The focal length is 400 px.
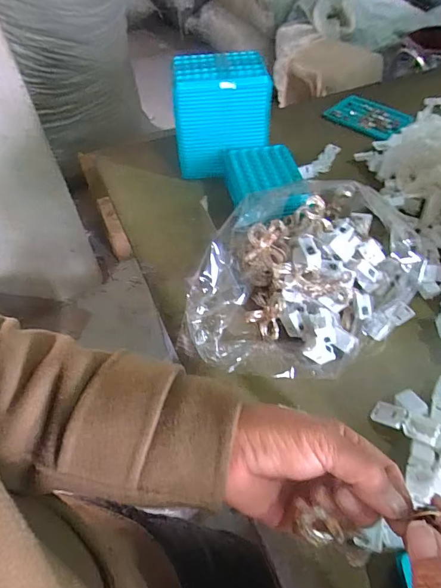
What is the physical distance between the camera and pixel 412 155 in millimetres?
539

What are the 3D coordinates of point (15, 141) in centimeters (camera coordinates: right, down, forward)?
(-47.8, -35.7, 92.6)

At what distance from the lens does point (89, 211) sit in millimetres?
1568

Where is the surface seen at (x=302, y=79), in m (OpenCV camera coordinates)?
(0.302, -0.791, 1.460)

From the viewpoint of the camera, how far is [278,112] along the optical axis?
2.362 ft

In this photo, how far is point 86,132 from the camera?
4.811 ft

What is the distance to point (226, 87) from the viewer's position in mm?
514

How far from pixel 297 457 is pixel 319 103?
26.76 inches

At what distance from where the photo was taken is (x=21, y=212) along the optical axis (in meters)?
1.034

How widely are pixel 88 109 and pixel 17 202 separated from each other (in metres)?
0.577

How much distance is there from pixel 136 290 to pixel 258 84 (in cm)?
97.5

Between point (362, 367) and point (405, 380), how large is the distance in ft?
0.135

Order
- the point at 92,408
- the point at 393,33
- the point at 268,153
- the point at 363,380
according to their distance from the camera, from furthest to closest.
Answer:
1. the point at 393,33
2. the point at 268,153
3. the point at 363,380
4. the point at 92,408

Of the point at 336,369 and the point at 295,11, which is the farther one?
the point at 295,11

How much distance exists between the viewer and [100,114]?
1.455m

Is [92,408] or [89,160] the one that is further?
[89,160]

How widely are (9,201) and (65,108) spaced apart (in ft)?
1.671

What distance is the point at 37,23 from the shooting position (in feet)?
3.302

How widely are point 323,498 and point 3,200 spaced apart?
3.353 ft

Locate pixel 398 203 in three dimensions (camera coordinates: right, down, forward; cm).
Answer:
(23.4, -11.9, 52.1)

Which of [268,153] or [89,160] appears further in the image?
[89,160]

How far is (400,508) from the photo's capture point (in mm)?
219

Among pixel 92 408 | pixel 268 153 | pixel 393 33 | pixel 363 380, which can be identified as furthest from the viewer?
pixel 393 33
